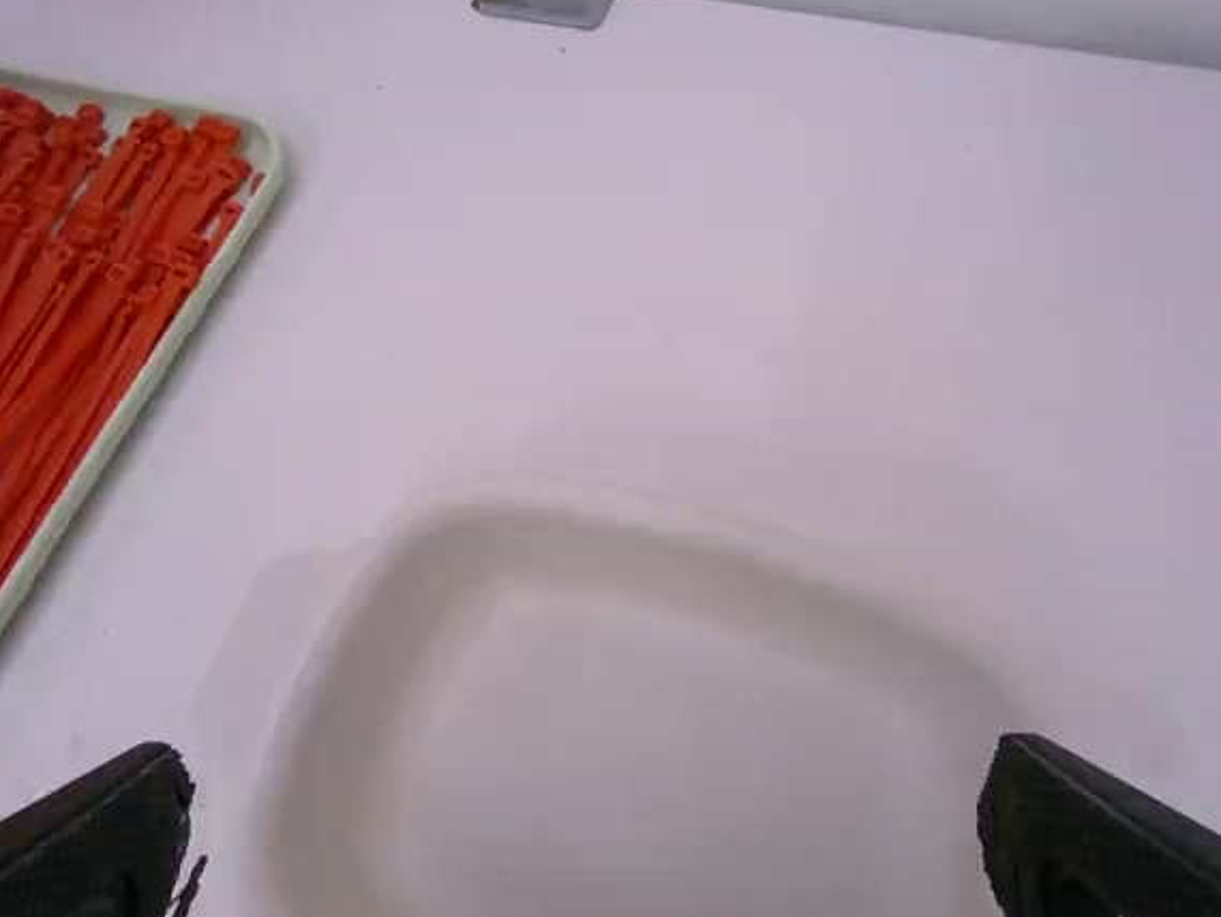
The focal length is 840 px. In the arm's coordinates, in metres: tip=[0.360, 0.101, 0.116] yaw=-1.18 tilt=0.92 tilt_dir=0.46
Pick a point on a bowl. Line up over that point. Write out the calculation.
Bowl: pixel (647, 748)
Where the gripper would land: (650, 850)
Offset right in the image ≈ 0.000 m
Offset up in the image ≈ 0.027 m
Image right, in the arm's axes = (cos(yaw), sin(yaw)) = (cos(-1.18), sin(-1.18)) = (0.381, -0.925)
Image up, in the arm's axes = (-sin(yaw), cos(yaw)) = (0.925, 0.381)
Move = offset right × image right + offset up × image up = 0.000 × (0.381, -0.925) + 0.027 × (0.925, 0.381) = (0.025, 0.010) m
New position = tip + move = (0.360, 0.101) + (0.025, 0.010) = (0.385, 0.111) m
Length of the move = √(0.025² + 0.010²) = 0.027 m
Already lined up (within 0.02 m)? 0.027 ≥ 0.02, so no
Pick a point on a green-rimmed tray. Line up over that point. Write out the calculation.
Green-rimmed tray: pixel (266, 166)
Where the gripper would land: (650, 850)
Offset right in the image ≈ -0.149 m
Offset up in the image ≈ 0.263 m
Image right, in the arm's axes = (cos(yaw), sin(yaw)) = (cos(-1.18), sin(-1.18)) = (0.381, -0.925)
Image up, in the arm's axes = (-sin(yaw), cos(yaw)) = (0.925, 0.381)
Move = offset right × image right + offset up × image up = -0.149 × (0.381, -0.925) + 0.263 × (0.925, 0.381) = (0.187, 0.238) m
New position = tip + move = (0.360, 0.101) + (0.187, 0.238) = (0.547, 0.339) m
Length of the move = √(0.187² + 0.238²) = 0.303 m
Already lined up (within 0.02 m)? 0.303 ≥ 0.02, so no
